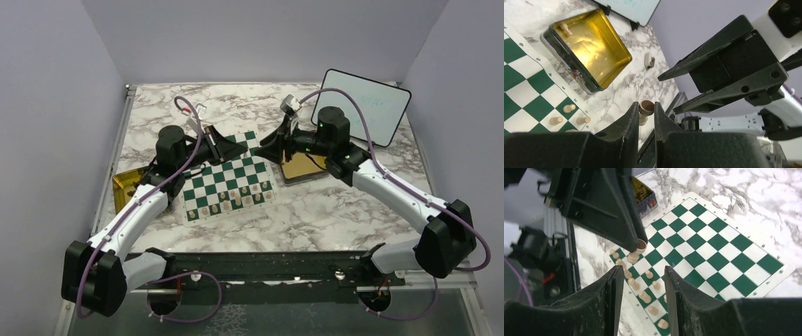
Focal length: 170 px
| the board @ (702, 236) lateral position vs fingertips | Right by 14.3 cm. |
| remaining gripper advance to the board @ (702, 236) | 22.5 cm. |
